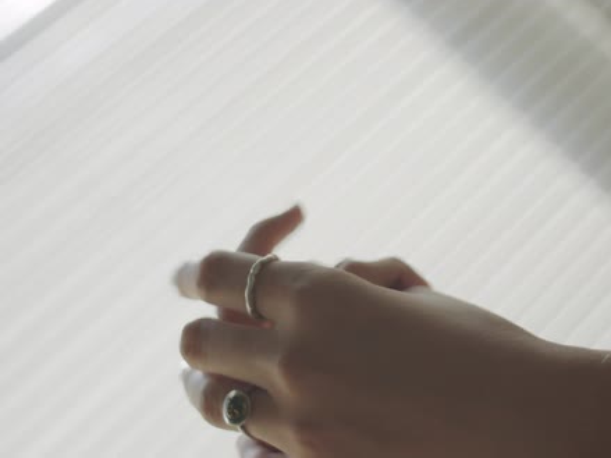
nearest to cam (the spot at (292,283)|the spot at (345,20)): spot at (292,283)
the band ring on finger at (252,284) range from camera (inches): 16
the spot at (395,241) observed depth (inches): 19
viewer distance to the spot at (32,92) (inches): 18
real distance the band ring on finger at (252,284) to the spot at (395,241) (inches): 4
